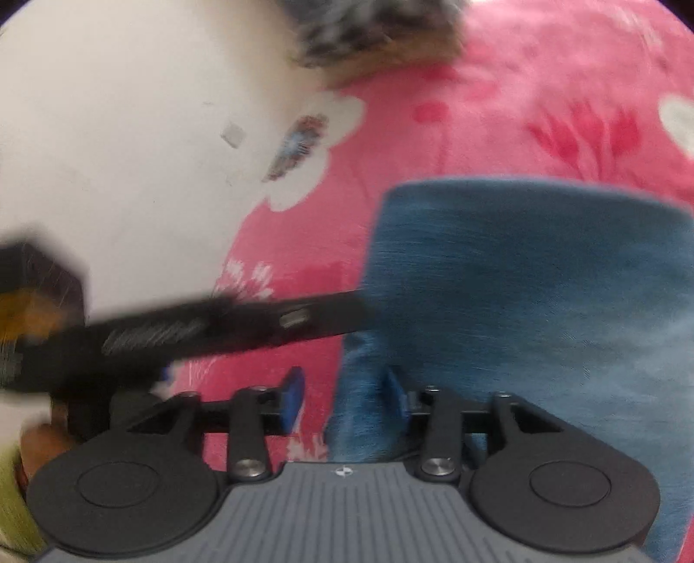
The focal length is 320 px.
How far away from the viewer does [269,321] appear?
0.12m

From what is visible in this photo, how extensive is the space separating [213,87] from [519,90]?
1.09 metres

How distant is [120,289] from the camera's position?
2.772 feet

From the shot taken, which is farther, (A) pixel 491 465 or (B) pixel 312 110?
(B) pixel 312 110

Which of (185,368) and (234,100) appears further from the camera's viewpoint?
(234,100)

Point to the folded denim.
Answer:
(541, 281)

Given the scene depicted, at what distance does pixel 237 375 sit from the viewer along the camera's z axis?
1.006ft

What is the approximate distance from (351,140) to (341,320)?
0.952 ft

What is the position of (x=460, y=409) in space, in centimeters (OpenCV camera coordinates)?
(3.1, 3.1, 8.2)

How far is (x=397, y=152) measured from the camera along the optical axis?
0.31 meters

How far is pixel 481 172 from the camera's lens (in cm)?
24.6

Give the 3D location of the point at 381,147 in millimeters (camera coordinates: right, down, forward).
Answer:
(36, -166, 324)

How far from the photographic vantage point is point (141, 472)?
4.7 cm

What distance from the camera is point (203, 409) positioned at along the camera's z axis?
0.08m

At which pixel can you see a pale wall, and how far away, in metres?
(130, 130), 0.743 metres

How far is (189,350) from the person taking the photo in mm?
104

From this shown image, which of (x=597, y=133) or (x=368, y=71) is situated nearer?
(x=597, y=133)

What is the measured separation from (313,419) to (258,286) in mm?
163

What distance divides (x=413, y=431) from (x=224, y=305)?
7.6 centimetres
